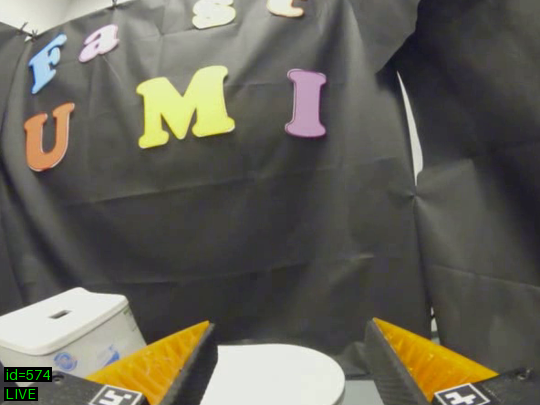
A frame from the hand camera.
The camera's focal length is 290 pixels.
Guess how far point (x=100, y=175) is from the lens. The camera is 109.8 centimeters from point (x=100, y=175).
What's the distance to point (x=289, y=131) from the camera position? Roughly 105.9 centimeters.
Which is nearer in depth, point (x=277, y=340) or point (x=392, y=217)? point (x=392, y=217)
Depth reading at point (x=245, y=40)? 105.4 centimeters or so.
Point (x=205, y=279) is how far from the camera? Roughly 110.4 centimeters.
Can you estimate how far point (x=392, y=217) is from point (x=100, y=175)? About 117.4 centimeters, straight-line.
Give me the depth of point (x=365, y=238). Around 104.2 centimeters.
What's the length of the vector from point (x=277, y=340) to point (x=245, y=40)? Looks like 145.8 centimeters.
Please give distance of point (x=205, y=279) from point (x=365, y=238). I get 64.1 centimeters.
